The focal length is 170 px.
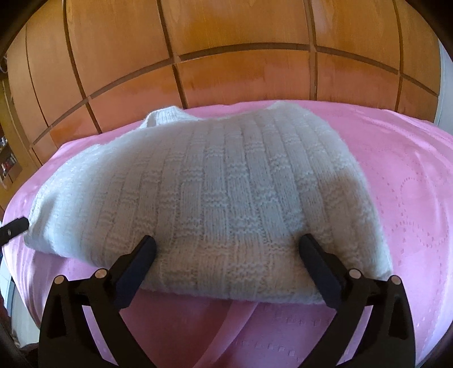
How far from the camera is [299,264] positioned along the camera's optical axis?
0.309ft

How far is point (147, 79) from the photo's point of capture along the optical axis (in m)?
0.433

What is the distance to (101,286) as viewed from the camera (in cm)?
5.3

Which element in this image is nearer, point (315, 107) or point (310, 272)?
point (310, 272)

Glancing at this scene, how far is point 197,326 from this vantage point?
0.112 m

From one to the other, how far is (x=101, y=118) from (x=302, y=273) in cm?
77.5

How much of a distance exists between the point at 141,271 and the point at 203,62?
51.2 cm

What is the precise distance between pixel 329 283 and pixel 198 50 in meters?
0.542

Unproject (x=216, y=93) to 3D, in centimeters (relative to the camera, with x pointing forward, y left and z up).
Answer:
(47.3, 3.4, 28.1)

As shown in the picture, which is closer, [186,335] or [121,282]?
[121,282]

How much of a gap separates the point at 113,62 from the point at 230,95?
41.8 cm

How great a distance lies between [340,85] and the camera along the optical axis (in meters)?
0.393

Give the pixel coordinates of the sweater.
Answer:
[215, 198]

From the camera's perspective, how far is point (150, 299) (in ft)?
0.428

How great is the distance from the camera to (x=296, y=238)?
104 mm

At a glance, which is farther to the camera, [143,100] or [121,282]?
[143,100]

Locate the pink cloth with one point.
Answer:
[226,325]

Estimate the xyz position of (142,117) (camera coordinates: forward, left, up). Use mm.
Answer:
(533, 300, 248)

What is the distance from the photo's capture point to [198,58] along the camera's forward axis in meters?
0.390
